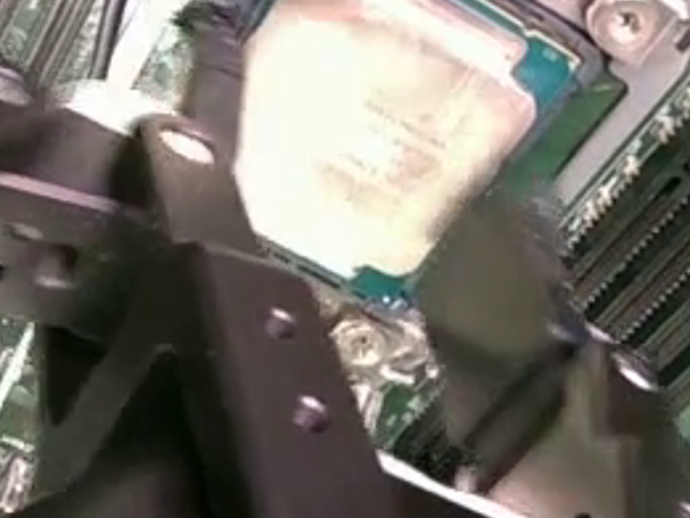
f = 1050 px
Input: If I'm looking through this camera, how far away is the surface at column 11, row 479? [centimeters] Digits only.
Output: 21.3
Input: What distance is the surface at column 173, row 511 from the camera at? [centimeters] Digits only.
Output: 7.2
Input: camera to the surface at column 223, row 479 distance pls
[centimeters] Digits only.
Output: 7.3
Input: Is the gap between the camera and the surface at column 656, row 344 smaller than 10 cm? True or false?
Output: False.
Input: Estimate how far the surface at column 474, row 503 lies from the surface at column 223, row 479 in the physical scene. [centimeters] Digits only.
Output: 2.9
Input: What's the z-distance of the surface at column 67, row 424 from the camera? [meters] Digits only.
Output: 0.099
